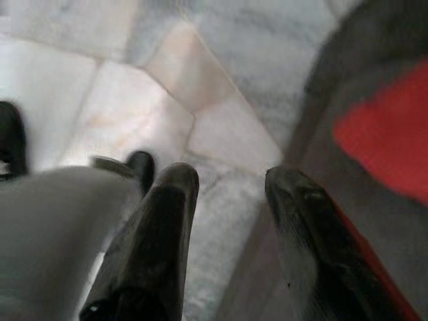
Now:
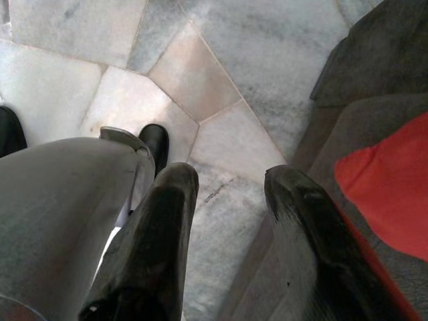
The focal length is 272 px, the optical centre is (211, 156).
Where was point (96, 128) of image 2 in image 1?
[93, 122]
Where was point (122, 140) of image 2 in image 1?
moved
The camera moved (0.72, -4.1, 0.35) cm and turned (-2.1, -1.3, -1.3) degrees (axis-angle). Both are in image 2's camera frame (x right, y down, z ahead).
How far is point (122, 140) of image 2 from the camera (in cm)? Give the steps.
In image 1: it moved, so can't triangulate
Depth ~ 31.7 cm
